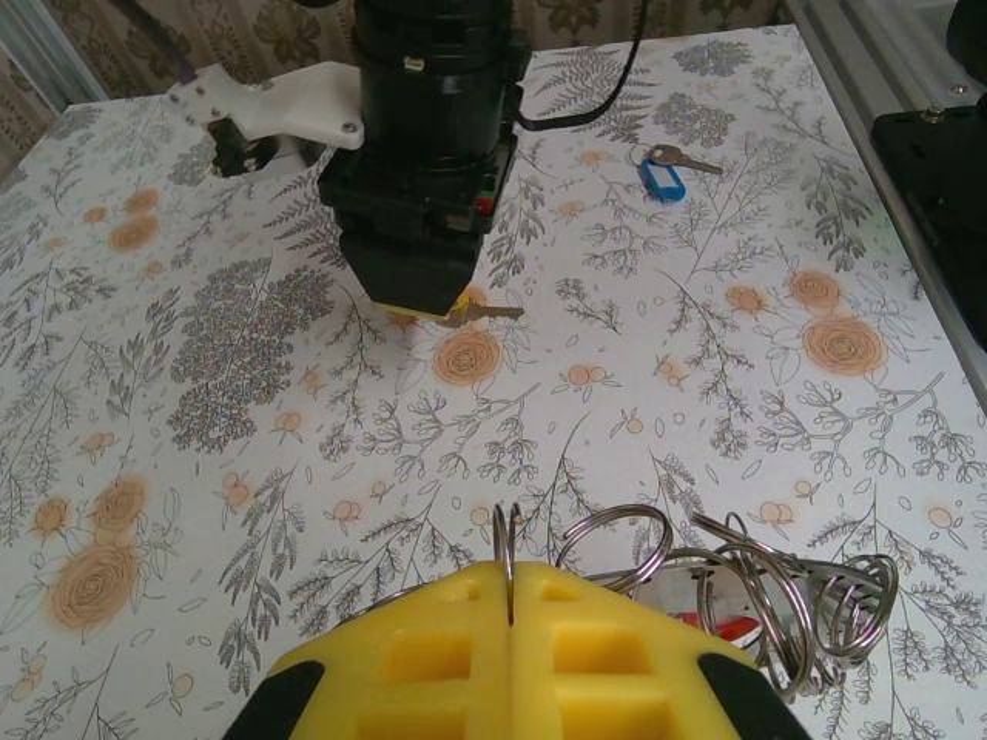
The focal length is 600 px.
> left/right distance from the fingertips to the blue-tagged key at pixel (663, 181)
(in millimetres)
right 109 millimetres
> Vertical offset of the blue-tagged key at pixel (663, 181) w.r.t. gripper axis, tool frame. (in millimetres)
up 10 millimetres
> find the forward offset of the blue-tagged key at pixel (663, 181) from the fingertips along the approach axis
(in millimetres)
353 millimetres
